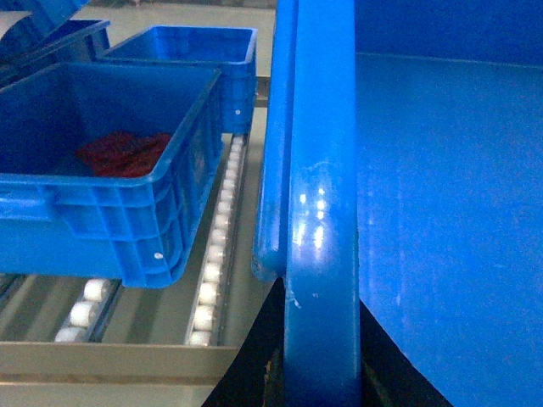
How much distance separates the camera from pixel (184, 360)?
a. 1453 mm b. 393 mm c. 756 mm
b.

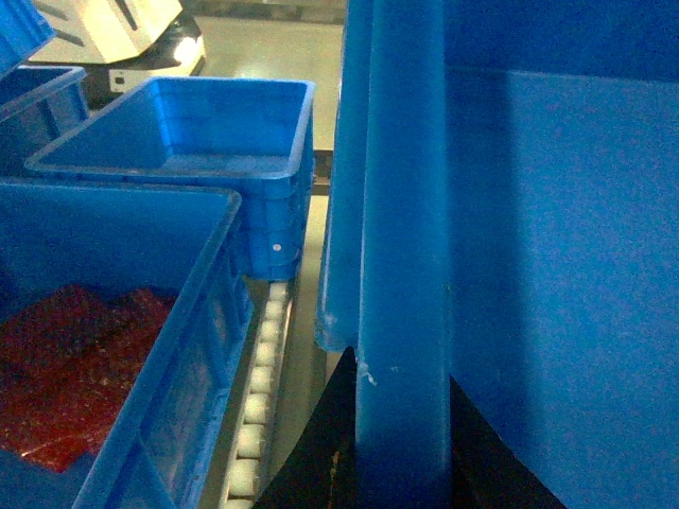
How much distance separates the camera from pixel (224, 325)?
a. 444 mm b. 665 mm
a.

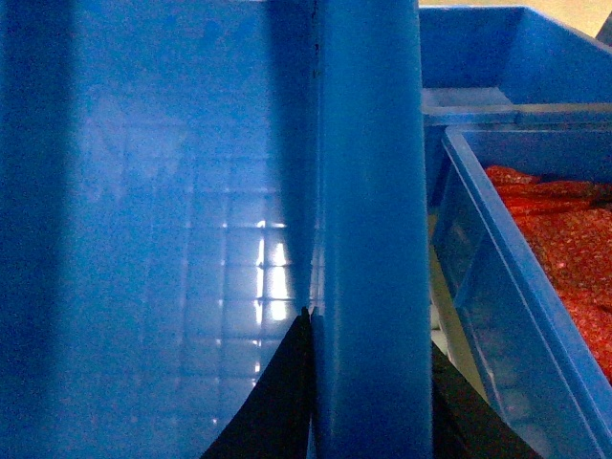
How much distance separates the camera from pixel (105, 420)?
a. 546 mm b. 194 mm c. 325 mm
b.

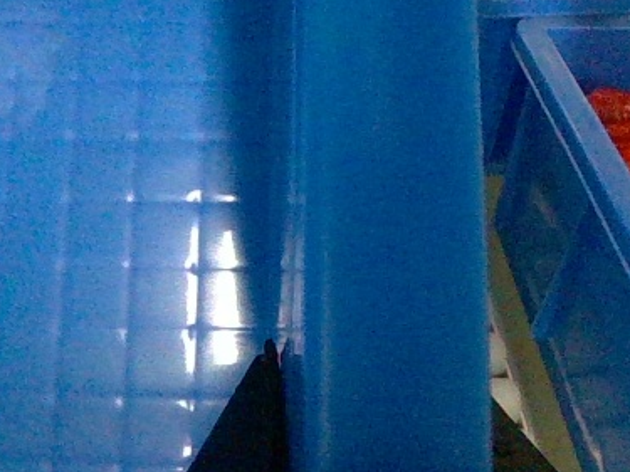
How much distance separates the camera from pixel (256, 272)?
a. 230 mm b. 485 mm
a.

